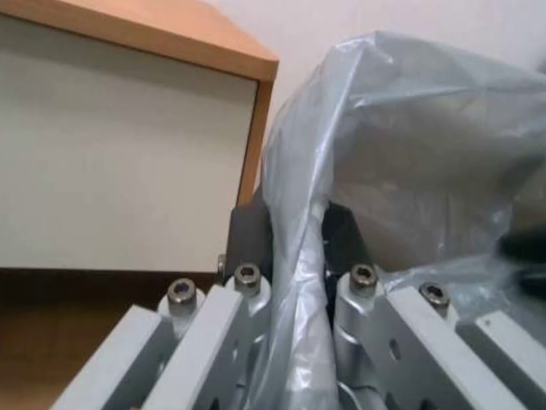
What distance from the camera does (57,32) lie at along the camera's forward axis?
7.76 inches

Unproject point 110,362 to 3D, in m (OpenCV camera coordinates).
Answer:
(-0.036, 0.026, 0.070)

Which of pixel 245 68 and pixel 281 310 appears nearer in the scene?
pixel 281 310

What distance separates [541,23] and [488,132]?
2.740ft

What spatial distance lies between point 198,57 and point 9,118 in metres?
0.13

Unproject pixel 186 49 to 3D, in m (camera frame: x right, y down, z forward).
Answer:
(-0.058, -0.078, 0.215)

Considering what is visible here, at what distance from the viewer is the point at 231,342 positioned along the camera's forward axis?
0.08 m

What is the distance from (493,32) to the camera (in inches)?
28.03

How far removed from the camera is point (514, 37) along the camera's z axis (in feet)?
2.41

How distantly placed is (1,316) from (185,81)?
44.0cm

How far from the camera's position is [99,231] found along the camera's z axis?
257 millimetres

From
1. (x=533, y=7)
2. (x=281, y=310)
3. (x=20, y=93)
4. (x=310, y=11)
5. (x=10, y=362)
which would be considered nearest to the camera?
(x=281, y=310)

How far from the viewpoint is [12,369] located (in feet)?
1.34

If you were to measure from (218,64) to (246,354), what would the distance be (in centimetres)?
17.3

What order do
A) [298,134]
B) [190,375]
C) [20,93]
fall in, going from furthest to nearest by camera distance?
[20,93] → [298,134] → [190,375]

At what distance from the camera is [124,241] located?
268 millimetres

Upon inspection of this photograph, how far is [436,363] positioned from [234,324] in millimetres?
46

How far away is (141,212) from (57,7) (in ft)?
0.40

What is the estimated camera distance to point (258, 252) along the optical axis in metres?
0.11

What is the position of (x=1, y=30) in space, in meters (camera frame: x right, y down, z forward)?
(-0.163, -0.079, 0.187)

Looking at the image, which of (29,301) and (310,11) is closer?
(29,301)

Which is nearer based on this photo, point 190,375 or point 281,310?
point 190,375

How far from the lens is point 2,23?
0.19 meters
